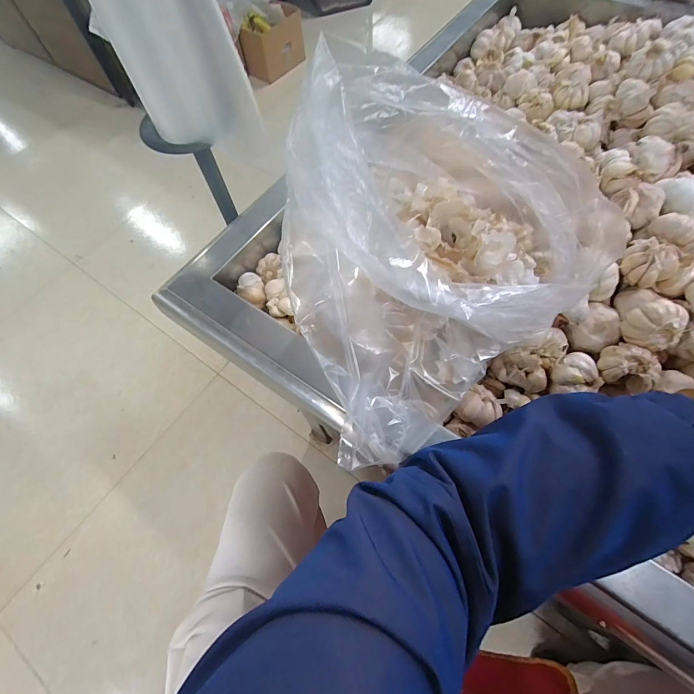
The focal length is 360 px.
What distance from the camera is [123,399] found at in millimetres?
1118

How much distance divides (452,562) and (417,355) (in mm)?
156

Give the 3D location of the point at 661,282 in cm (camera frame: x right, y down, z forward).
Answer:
(28.5, -5.9, 32.7)

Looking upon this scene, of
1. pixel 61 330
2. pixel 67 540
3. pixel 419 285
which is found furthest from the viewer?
pixel 61 330

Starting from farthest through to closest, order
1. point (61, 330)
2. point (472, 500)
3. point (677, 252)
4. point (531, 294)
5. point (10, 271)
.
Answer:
1. point (10, 271)
2. point (61, 330)
3. point (677, 252)
4. point (531, 294)
5. point (472, 500)

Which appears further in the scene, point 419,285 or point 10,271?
point 10,271

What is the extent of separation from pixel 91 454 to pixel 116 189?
1.405 metres

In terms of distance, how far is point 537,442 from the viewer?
235 millimetres

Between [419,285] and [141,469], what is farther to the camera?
[141,469]

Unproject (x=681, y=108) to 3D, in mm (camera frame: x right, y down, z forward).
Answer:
(395, -282, 427)

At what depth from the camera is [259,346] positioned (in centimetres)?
35.3

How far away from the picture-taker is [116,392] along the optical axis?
113.2cm

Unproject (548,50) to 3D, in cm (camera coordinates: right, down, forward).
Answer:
(30.5, -44.9, 54.7)

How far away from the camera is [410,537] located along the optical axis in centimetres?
20.1

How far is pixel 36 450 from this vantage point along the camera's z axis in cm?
105.4

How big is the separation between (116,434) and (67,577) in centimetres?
35.8

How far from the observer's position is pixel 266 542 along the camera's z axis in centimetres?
51.9

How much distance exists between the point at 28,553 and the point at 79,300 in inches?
31.49

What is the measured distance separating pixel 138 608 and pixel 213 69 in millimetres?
1106

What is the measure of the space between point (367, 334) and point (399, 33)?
222.3 cm

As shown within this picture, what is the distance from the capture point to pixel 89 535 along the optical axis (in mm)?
959

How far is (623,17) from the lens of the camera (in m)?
0.567
